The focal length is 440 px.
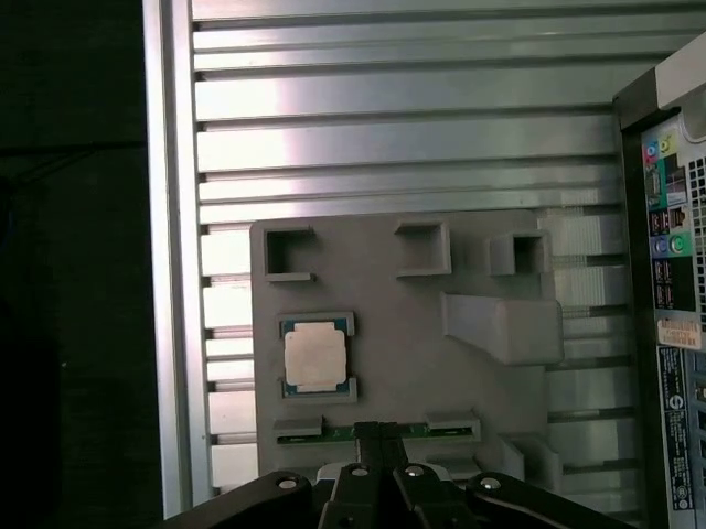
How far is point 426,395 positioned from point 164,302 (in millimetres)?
209

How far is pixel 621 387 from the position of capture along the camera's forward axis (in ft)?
1.100

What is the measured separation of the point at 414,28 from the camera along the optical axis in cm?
34.2

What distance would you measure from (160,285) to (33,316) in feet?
3.535

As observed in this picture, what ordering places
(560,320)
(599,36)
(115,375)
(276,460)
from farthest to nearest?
(115,375) > (599,36) > (276,460) > (560,320)

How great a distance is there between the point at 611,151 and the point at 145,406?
1.182 meters

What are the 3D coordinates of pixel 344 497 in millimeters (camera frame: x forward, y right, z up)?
(96, -1, -51)

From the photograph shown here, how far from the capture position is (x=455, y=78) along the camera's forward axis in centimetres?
34.1

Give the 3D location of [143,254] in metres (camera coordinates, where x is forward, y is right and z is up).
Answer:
(1.157, -0.549, 0.040)

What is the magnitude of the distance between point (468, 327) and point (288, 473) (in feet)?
0.579

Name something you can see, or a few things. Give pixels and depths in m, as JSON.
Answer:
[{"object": "grey holder", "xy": [386, 320], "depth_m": 0.328}, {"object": "cpu", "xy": [317, 355], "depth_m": 0.311}]

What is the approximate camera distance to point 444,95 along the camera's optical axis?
0.340 meters

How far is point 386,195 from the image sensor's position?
0.338 metres

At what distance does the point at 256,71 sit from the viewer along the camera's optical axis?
0.340 meters

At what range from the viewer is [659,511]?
0.319m

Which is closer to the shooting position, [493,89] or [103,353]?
[493,89]

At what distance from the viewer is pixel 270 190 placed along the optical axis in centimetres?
33.7

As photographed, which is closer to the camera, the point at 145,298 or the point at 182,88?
the point at 182,88
